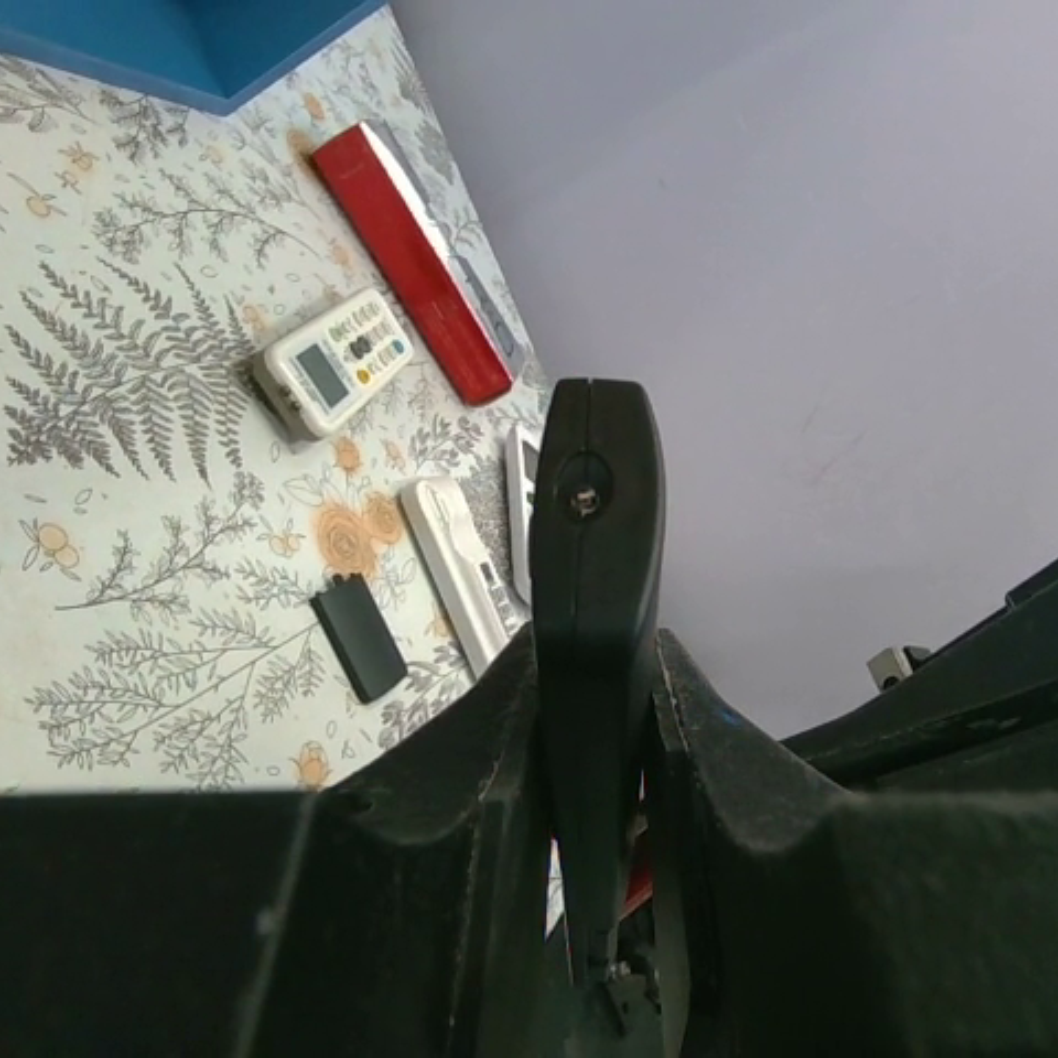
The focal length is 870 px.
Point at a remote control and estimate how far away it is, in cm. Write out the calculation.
Pixel: (320, 373)
Endpoints: (307, 324), (362, 407)
Apparent span = sqrt((362 - 307)^2 + (407 - 324)^2) = 100 px
Real span: about 4.8 cm
Depth = focal length * real span / apparent span = 870 * 4.8 / 100 = 41.8 cm
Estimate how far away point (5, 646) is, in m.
0.260
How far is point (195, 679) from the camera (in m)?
0.319
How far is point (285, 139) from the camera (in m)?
0.515
